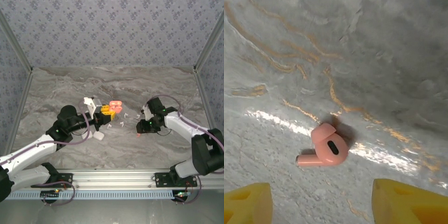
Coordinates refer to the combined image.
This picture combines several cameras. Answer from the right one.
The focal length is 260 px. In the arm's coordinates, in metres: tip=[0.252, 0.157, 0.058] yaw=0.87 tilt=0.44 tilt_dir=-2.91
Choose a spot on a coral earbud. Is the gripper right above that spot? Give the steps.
Coral earbud: pixel (325, 148)
Going straight down, the gripper lands at: (345, 157)
Offset right in the picture ≈ -0.010 m
Offset up in the picture ≈ 0.002 m
Picture right, in the arm's axes = (cos(yaw), sin(yaw)) = (cos(0.87), sin(0.87)) = (0.645, 0.764)
Picture up, in the arm's axes = (-sin(yaw), cos(yaw)) = (-0.764, 0.645)
Move = offset right × picture right + offset up × picture up = -0.010 × (0.645, 0.764) + 0.002 × (-0.764, 0.645) = (-0.008, -0.006) m
New position = tip + move = (0.252, 0.157) + (-0.008, -0.006) = (0.244, 0.151) m
Distance to move = √((-0.008)² + (-0.006)²) = 0.010 m
Lined up (within 0.02 m)? 0.010 < 0.02, so yes
